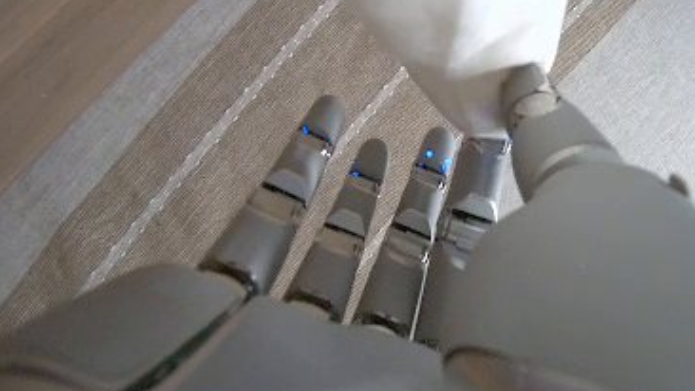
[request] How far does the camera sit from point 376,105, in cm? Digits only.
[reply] 52.5
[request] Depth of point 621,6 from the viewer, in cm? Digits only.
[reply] 56.2
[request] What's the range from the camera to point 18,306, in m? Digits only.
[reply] 0.495
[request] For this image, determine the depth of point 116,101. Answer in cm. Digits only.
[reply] 48.9
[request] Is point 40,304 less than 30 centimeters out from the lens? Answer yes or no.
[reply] No.
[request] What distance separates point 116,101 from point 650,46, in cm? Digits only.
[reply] 69.6
